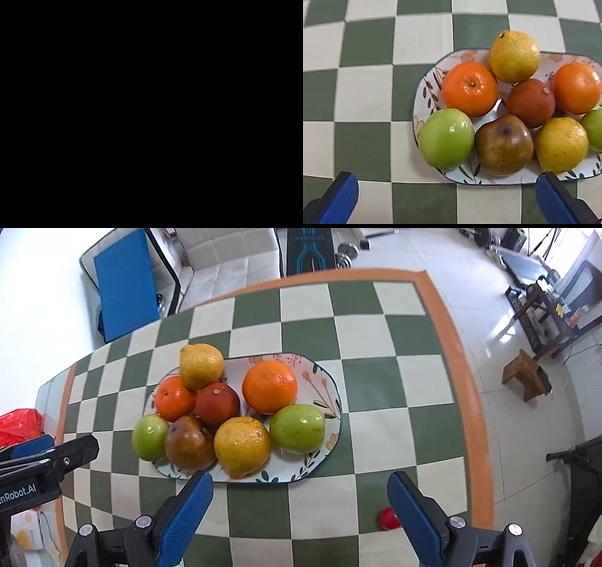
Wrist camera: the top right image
Q: Along the viewing direction, how far away is the yellow citrus seen at (x=514, y=56)? Reply in plain English.
A: Depth: 9.2 inches.
Q: Along the viewing direction, how far away is the brown pear seen at (x=503, y=144)? Reply in plain English.
A: Depth: 8.7 inches.
Q: Along the viewing direction, how far away is the oval floral plate seen at (x=422, y=94)? Reply in plain English.
A: Depth: 11.0 inches.
Q: i wonder if the brown pear seen at (x=503, y=144) is wider than 1.4 inches
Return a boolean.
A: True
Q: Am I right that the yellow citrus seen at (x=514, y=56) is wider than 4 inches? Return a boolean.
A: False
Q: what's the real distance the yellow citrus seen at (x=514, y=56) to the brown pear seen at (x=503, y=144)
Reply in plain English.
A: Somewhere around 3.4 inches.
